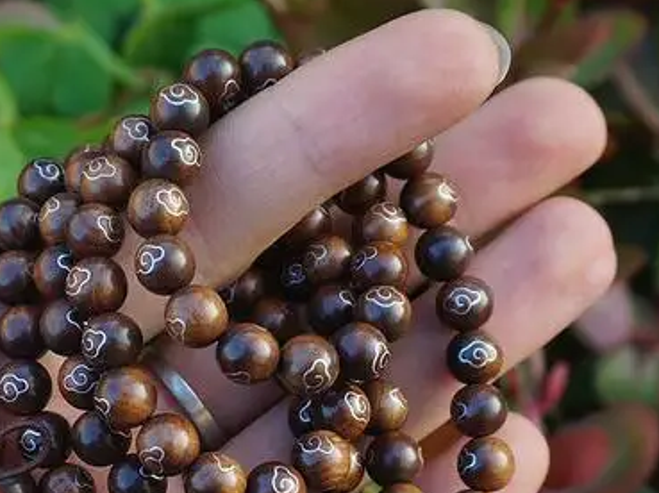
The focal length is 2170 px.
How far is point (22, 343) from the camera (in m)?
0.291
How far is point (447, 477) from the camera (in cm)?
30.3
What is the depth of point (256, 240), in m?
0.294
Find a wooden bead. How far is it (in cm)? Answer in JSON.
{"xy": [327, 461], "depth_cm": 28.2}
